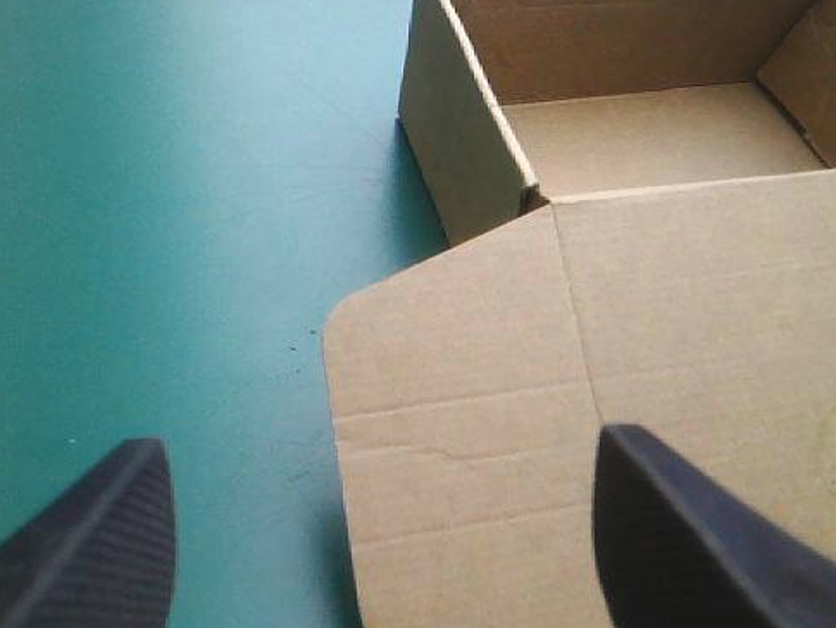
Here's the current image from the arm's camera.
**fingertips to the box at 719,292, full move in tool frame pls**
4.4 inches to the right, 1.3 inches down and 6.1 inches forward.

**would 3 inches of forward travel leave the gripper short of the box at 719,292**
Yes.

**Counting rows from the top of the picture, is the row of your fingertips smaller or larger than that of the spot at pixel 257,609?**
Smaller.

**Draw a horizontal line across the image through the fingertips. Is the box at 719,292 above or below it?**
Above.

